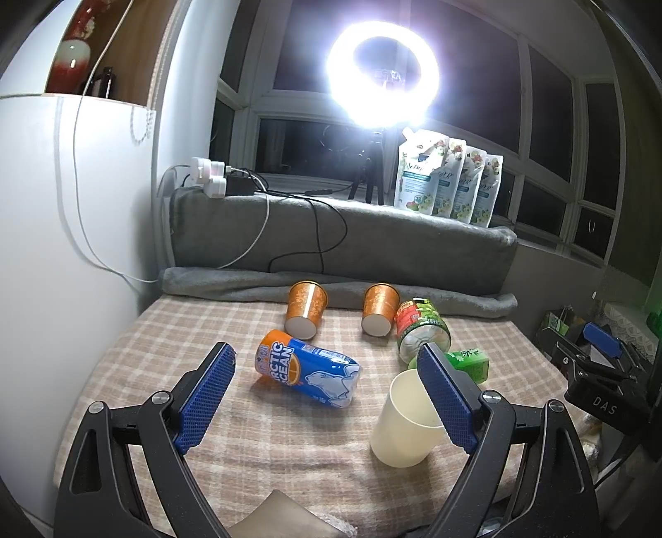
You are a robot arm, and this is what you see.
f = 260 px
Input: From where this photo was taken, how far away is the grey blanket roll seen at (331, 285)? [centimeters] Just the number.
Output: 49.1
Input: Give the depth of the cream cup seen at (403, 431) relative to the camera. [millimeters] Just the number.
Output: 177
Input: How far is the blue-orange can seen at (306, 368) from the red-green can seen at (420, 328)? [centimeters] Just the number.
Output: 16.9
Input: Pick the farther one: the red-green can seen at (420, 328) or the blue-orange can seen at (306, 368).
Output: red-green can
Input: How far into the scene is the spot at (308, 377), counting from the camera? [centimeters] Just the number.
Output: 26.7
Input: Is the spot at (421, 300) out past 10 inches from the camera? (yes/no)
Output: yes
